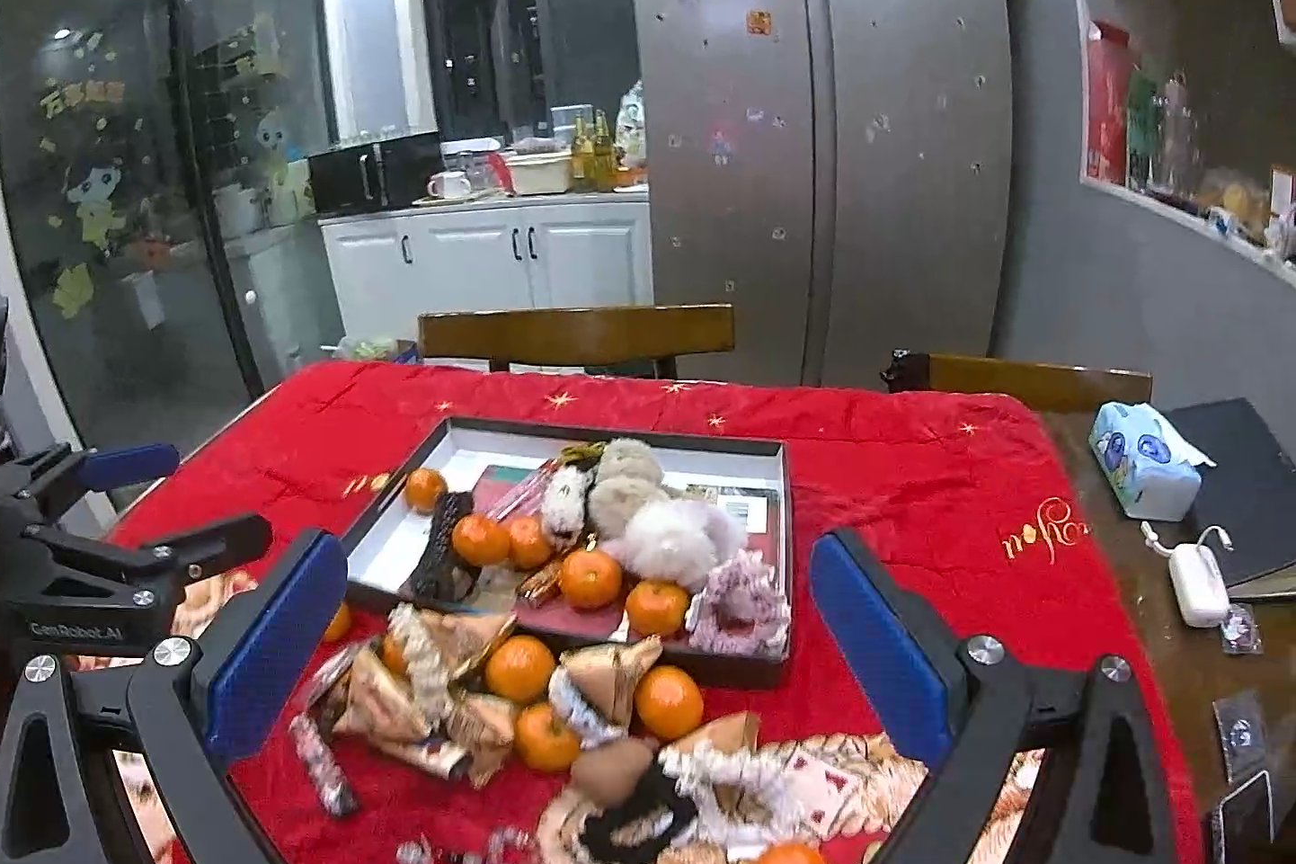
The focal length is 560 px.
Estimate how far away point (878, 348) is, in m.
1.221
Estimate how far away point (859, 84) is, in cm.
97.0
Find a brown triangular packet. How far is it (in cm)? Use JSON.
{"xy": [606, 675], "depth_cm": 25.1}
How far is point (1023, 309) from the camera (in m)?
1.001
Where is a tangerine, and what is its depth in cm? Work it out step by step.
Position in the image: (590, 578)
Opposite edges: (560, 579), (622, 579)
Apparent size = 622 - 560 = 62 px
Real size ≈ 3.9 cm
Depth = focal length * real size / apparent size = 560 * 3.9 / 62 = 35.2 cm
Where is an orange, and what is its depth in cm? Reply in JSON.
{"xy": [666, 699], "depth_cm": 24.9}
